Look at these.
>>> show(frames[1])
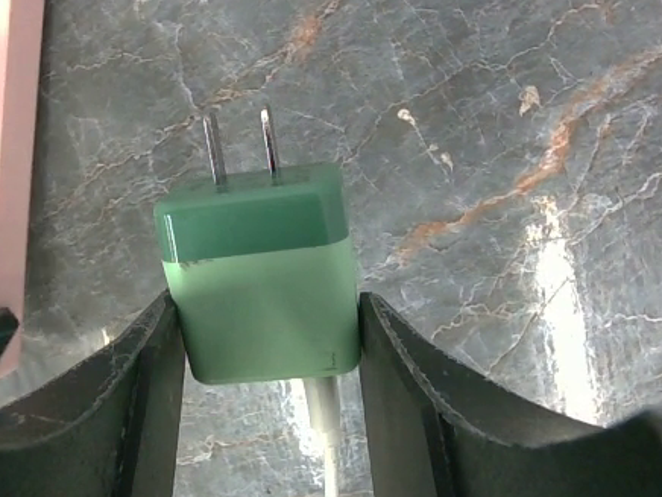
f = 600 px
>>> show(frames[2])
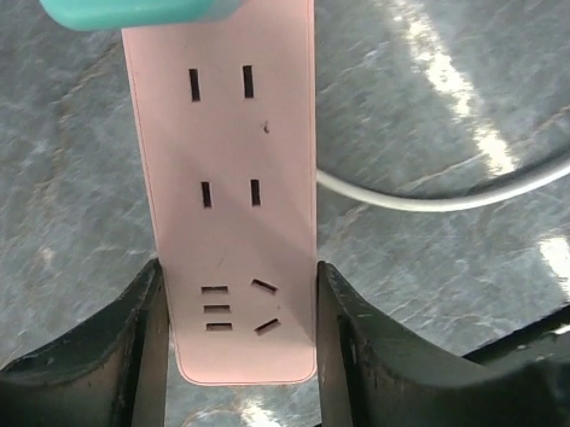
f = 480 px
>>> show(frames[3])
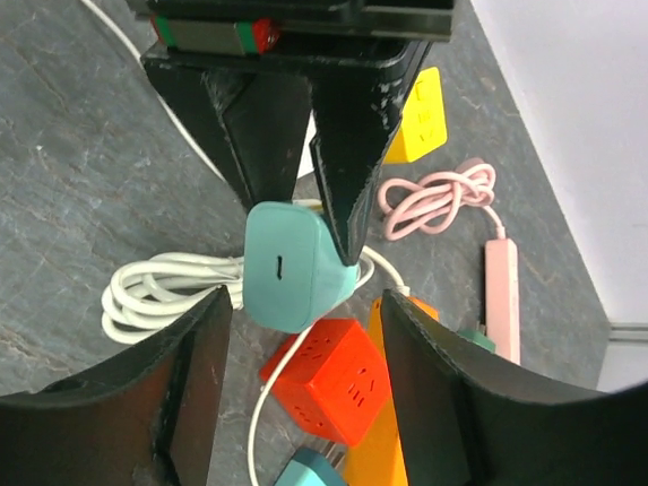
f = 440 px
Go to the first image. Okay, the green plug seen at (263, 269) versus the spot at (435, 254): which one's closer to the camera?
the green plug seen at (263, 269)

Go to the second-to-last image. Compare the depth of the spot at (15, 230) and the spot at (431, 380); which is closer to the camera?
the spot at (431, 380)

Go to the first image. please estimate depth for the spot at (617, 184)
0.23 m

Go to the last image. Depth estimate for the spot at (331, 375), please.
0.28 m

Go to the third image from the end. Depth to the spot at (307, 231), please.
0.12 m

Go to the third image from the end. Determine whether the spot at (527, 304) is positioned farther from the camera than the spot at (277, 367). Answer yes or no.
yes

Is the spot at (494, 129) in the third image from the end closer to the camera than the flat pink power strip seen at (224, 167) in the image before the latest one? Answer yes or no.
no

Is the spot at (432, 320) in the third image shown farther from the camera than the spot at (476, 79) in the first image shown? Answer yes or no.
no

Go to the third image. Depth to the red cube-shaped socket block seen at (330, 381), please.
0.28 m

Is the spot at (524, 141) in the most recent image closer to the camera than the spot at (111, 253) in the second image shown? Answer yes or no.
no

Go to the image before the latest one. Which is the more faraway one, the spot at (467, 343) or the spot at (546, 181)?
the spot at (467, 343)

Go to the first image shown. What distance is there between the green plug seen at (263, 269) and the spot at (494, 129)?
0.15 m

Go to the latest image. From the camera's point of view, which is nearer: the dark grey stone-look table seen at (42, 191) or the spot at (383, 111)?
the spot at (383, 111)

